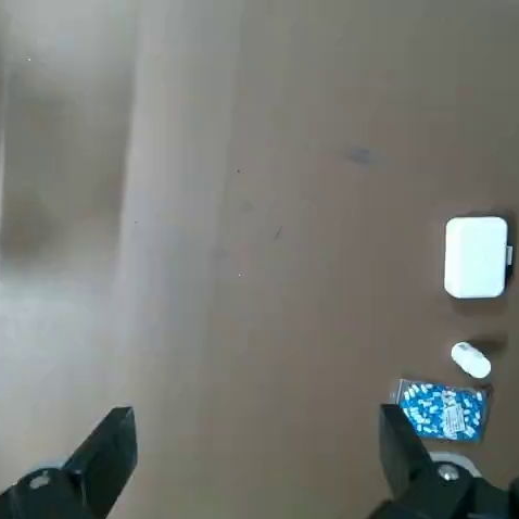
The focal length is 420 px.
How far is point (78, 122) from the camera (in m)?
0.546
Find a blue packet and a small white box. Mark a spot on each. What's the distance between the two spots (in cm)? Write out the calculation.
Blue packet: pixel (442, 412), depth ≈ 61.4 cm
Small white box: pixel (479, 254), depth ≈ 55.2 cm
Gap across the image ≈ 23.2 cm
Depth gap = 61.4 − 55.2 = 6.2 cm
Straight-line distance = √(gap across the image² + depth gap²) = √(23.2² + 6.2²) = 24.0 cm
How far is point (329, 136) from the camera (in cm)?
55.8
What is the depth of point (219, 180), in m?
0.563
